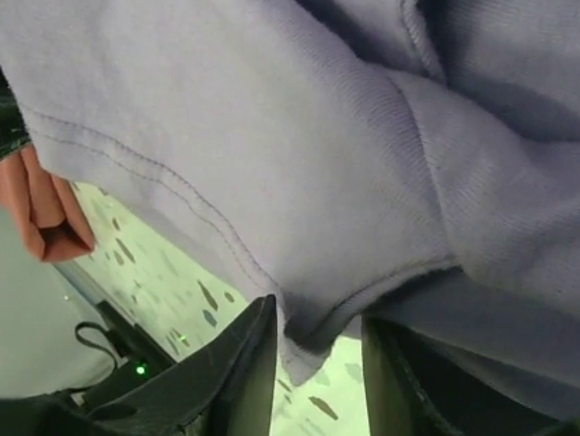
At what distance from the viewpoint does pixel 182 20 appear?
0.13 m

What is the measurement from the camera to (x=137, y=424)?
2.65 inches

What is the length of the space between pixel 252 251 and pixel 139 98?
5.3 cm

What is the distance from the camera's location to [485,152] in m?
0.07

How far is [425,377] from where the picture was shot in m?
0.09

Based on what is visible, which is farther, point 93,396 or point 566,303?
point 93,396

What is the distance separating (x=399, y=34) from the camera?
0.09 m

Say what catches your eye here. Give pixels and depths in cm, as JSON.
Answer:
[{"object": "bunched lilac hem", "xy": [286, 66], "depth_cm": 9.4}]

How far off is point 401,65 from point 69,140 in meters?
0.12

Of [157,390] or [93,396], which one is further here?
[93,396]

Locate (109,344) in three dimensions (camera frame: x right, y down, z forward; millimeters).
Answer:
(-171, 120, 529)

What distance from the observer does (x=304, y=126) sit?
0.10 m

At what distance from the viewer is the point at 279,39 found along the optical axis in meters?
0.09

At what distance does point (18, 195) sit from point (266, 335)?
0.32 m

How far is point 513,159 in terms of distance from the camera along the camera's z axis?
7.4 centimetres

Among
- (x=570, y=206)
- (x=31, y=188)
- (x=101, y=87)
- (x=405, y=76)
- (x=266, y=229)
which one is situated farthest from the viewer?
(x=31, y=188)

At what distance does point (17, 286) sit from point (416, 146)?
0.72 metres

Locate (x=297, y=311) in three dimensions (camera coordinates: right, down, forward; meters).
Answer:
(0.002, 0.024, 0.138)
